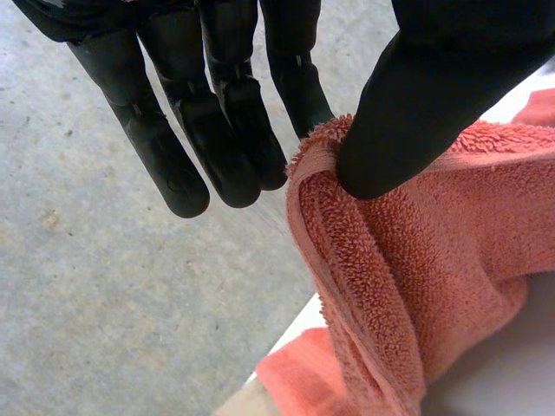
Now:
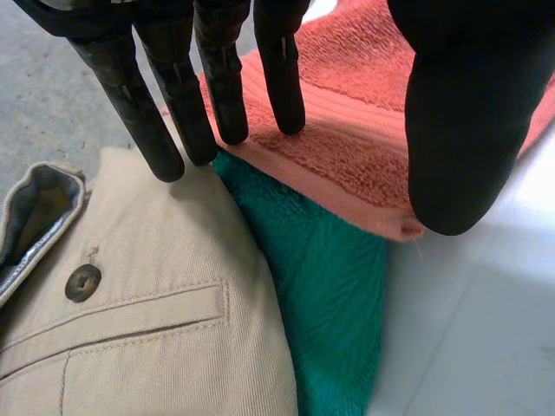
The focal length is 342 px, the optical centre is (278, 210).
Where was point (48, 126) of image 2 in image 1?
[150, 310]
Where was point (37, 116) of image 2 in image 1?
[143, 302]
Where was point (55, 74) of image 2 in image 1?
[163, 263]
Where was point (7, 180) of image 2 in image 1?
[107, 362]
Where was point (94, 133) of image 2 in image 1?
[187, 316]
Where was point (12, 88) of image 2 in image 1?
[128, 278]
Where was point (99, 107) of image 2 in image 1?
[195, 292]
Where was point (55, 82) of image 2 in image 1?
[162, 271]
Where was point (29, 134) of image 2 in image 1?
[133, 319]
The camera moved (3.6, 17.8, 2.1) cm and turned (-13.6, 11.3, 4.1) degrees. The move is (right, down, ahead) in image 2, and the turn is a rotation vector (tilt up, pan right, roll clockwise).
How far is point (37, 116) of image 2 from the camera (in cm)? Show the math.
Same point in image 1: (143, 302)
Lens distortion: small
Corrected for the turn = (143, 302) rotated by (13.6, -11.3, -4.1) degrees = (69, 236)
Disparity in y = 236 - 116 = 120 px
Pixels from centre = 236 - 210 = 26 px
Depth = (focal length × move down - pixels from centre × move ahead) / disparity = (342 × 17.8 - 26 × 2.1) / 120 = (6087.6 - 54.6) / 120 = 6033 / 120 = 50.3 cm
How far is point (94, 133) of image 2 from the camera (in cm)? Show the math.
Same point in image 1: (187, 316)
Lens distortion: small
Corrected for the turn = (187, 316) rotated by (13.6, -11.3, -4.1) degrees = (121, 245)
Disparity in y = 245 - 133 = 112 px
Pixels from centre = 245 - 210 = 35 px
Depth = (focal length × move down - pixels from centre × move ahead) / disparity = (342 × 17.8 - 35 × 2.1) / 112 = (6087.6 - 73.5) / 112 = 6014.1 / 112 = 53.7 cm
